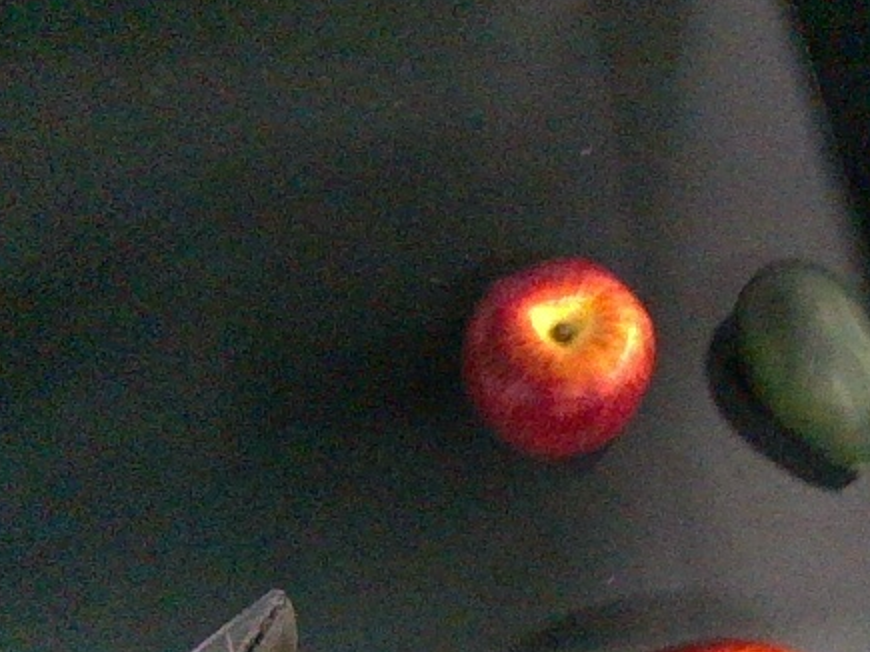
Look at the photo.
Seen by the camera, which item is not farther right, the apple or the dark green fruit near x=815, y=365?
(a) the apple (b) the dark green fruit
a
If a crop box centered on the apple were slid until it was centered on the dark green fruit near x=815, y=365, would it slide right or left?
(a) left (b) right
b
